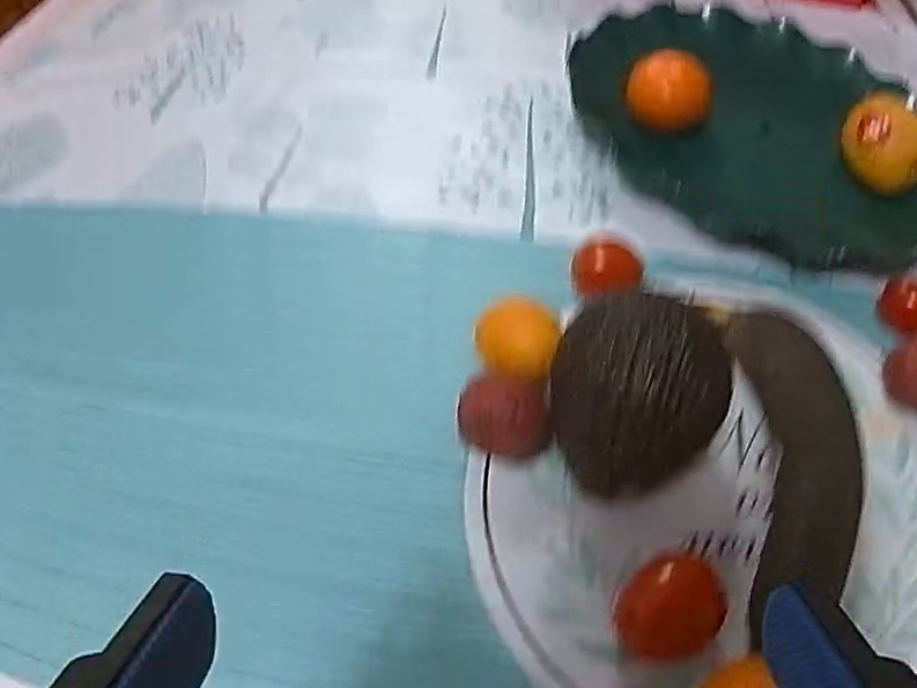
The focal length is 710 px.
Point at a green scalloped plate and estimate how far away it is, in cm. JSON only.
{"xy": [763, 184], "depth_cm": 33.7}
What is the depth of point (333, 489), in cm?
24.3
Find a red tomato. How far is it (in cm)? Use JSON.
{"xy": [671, 606], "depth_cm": 19.7}
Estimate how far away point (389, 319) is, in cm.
28.5
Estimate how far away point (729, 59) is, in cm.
40.3
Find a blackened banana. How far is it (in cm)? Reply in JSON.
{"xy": [810, 450], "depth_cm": 22.3}
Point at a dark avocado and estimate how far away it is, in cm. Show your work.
Pixel: (642, 392)
Edge pixels: (640, 286), (640, 496)
Apparent size = 496 − 286 = 210 px
Real size ≈ 6.7 cm
Depth = focal length × real size / apparent size = 710 × 6.7 / 210 = 22.7 cm
